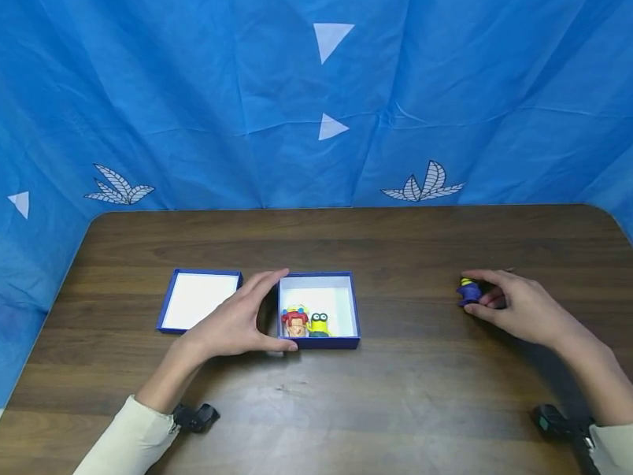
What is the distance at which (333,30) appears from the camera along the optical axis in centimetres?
44.6

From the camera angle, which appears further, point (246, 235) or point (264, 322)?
point (246, 235)

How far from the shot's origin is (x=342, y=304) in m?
0.610

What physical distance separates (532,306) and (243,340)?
1.229 feet

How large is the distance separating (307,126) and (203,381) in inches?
18.27

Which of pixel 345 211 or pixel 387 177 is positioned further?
pixel 345 211

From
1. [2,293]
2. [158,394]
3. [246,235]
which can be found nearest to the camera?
[158,394]

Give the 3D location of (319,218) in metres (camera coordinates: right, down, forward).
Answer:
(0.004, -0.040, 0.718)

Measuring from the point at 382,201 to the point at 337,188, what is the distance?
0.310ft

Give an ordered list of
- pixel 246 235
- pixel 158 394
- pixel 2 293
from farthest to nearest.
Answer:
pixel 246 235 > pixel 2 293 > pixel 158 394

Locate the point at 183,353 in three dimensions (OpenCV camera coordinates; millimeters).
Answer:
(-172, 167, 451)

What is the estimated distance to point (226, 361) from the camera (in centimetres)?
54.8

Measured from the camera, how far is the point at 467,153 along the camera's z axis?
62.4cm

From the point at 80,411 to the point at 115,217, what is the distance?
1.360 feet

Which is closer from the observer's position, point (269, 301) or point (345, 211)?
point (269, 301)

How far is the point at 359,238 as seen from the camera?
69.8 centimetres

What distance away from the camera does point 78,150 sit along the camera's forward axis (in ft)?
1.904

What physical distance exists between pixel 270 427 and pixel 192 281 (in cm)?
27.8

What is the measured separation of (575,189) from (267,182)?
55.1 cm

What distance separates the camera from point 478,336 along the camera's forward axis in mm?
590

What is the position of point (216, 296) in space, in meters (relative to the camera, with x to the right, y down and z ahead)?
(-0.164, 0.108, 0.577)

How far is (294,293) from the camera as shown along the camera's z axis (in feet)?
1.986

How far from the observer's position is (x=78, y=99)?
48.8cm
